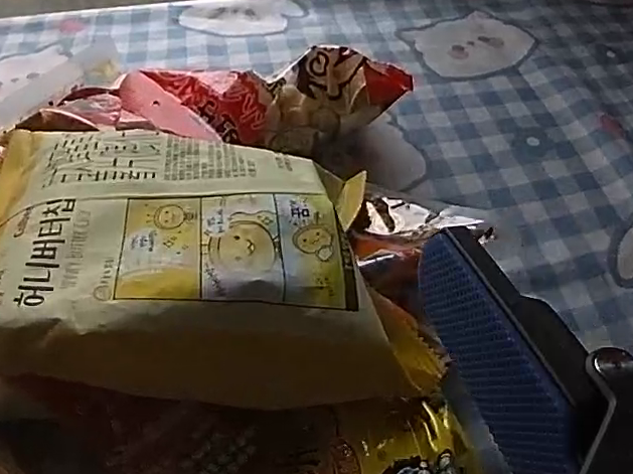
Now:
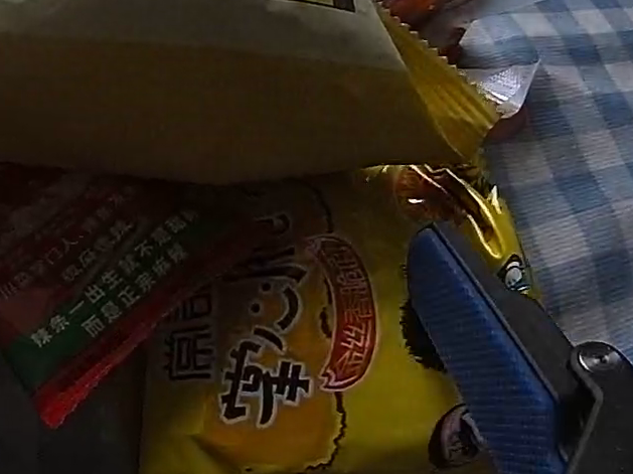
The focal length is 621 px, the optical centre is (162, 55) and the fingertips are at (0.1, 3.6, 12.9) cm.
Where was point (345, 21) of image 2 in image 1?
[352, 318]
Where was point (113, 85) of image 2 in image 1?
[217, 364]
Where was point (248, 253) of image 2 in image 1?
[288, 449]
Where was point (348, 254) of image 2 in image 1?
[347, 448]
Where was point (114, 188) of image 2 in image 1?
[209, 412]
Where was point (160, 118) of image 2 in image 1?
[243, 381]
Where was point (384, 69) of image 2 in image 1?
[376, 346]
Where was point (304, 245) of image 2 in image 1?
[321, 444]
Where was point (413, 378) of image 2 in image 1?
out of view
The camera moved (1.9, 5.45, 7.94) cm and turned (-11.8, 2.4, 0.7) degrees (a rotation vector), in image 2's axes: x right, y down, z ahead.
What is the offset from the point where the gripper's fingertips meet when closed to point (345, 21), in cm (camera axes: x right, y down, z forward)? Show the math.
Match in image 1: (352, 318)
Lens distortion: too large to triangulate
Depth by eye ≈ 11.6 cm
Right of the camera = (x - centre x) × depth / focal length = (345 - 162) × 11.6 / 621 = 3.4 cm
Down from the camera = (y - centre y) × depth / focal length = (21 - 55) × 11.6 / 621 = -0.6 cm
From the fingertips = (right, down, depth) - fingertips = (3.4, -0.6, 11.6) - (0.1, 3.6, 12.9) = (3.3, -4.2, -1.3) cm
If I closed now, would that point be between the fingertips? no
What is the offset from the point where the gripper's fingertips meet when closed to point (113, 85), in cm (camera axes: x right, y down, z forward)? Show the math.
Match in image 1: (217, 364)
Lens distortion: too large to triangulate
Depth by eye ≈ 11.2 cm
Right of the camera = (x - centre x) × depth / focal length = (113 - 162) × 11.2 / 621 = -0.9 cm
Down from the camera = (y - centre y) × depth / focal length = (85 - 55) × 11.2 / 621 = 0.5 cm
From the fingertips = (right, down, depth) - fingertips = (-0.9, 0.5, 11.2) - (0.1, 3.6, 12.9) = (-1.0, -3.1, -1.7) cm
If I closed now, would that point be between the fingertips? no
